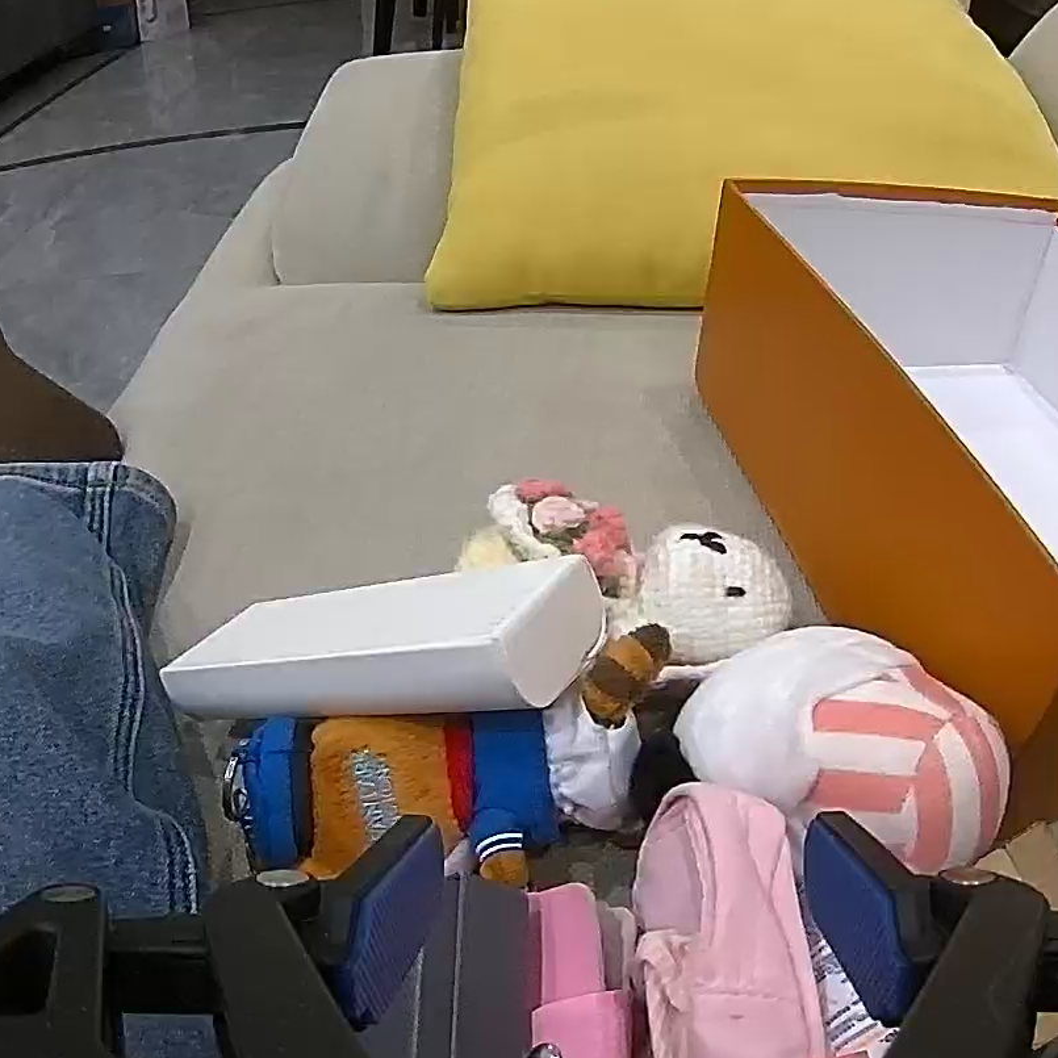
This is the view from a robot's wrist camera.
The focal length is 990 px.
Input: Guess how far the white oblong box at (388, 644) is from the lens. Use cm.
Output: Roughly 26.8 centimeters.
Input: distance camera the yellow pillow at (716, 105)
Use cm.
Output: 53.5 centimeters or so.
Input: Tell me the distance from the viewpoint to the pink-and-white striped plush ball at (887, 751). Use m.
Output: Approximately 0.253 meters.
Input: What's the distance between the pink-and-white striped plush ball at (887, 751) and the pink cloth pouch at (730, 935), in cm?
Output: Close to 6.4 centimeters.
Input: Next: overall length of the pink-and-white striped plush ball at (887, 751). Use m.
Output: Maybe 0.096 meters.
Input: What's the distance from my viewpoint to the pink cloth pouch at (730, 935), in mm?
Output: 234 millimeters.
